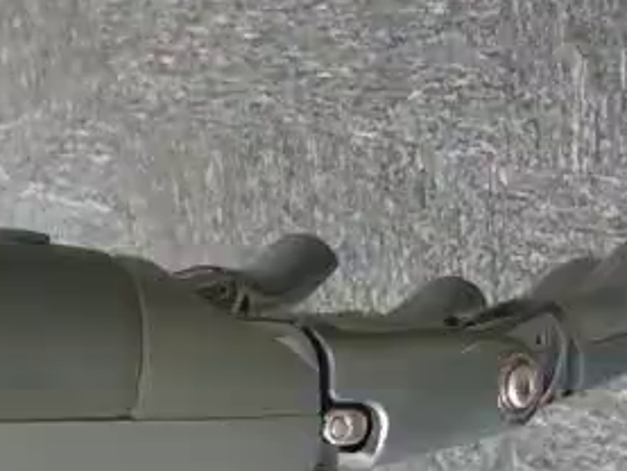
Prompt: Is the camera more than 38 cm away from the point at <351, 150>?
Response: yes

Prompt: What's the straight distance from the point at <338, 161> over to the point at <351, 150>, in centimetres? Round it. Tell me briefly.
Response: The straight-line distance between the point at <338, 161> and the point at <351, 150> is 2 cm.

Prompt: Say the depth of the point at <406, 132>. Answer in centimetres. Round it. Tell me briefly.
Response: The distance between the lens and the point at <406, 132> is 71 cm.

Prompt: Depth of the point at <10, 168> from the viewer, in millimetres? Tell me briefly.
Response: From the lens, the point at <10, 168> is about 1108 mm away.

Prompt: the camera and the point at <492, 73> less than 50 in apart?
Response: yes

